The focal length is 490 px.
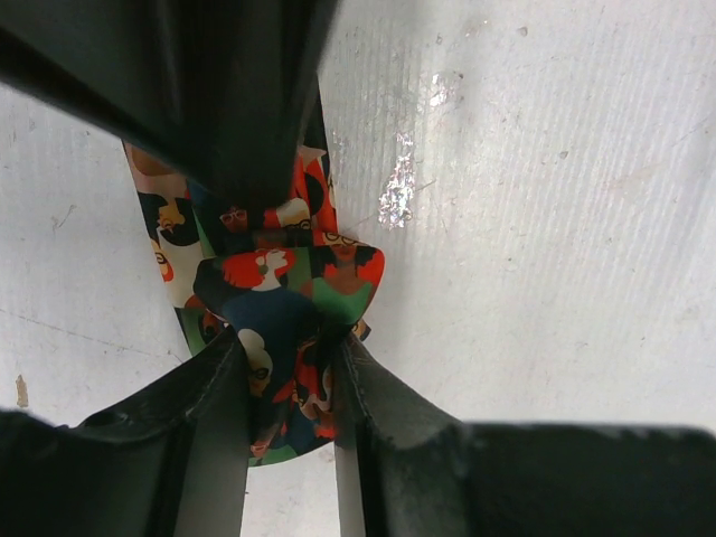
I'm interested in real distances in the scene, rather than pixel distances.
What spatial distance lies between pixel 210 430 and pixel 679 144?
169 mm

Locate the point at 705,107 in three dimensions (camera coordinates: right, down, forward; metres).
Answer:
(0.109, -0.051, 0.164)

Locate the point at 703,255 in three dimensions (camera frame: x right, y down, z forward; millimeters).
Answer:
(122, -4, 183)

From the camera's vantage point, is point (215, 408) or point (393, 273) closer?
point (215, 408)

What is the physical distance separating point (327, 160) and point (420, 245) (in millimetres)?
42

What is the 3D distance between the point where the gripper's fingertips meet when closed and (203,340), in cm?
3.0

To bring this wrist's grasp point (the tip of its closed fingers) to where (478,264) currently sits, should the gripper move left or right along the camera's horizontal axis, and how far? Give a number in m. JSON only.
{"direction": "right", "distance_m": 0.060}

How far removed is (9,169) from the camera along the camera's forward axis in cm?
12.8

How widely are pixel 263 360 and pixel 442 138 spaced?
8.6 cm

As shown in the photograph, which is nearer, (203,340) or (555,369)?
(203,340)

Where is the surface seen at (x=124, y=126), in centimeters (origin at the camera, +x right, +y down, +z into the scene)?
(-4.1, -2.5, 8.0)

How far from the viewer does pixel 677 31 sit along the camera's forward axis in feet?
0.504

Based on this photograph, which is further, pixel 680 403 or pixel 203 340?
pixel 680 403

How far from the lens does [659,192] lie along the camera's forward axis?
0.171 metres

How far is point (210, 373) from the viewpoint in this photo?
9.4cm

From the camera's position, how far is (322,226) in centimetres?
14.8

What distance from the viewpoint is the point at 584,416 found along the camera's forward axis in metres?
0.200

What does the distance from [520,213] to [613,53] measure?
0.053 m

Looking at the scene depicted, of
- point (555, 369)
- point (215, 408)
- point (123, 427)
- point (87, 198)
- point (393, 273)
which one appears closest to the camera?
point (123, 427)

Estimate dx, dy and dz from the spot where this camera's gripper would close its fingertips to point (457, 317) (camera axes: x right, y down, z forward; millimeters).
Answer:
(54, -2, 25)

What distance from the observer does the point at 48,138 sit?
128mm

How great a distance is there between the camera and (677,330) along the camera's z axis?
19.3 centimetres

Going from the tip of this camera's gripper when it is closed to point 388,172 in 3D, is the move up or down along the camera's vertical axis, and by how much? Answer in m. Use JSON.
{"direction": "up", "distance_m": 0.048}

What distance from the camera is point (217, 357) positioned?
104 mm

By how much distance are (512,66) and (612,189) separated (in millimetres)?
55

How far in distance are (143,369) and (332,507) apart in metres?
0.094

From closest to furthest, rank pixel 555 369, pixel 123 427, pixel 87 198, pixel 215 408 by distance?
pixel 123 427 → pixel 215 408 → pixel 87 198 → pixel 555 369
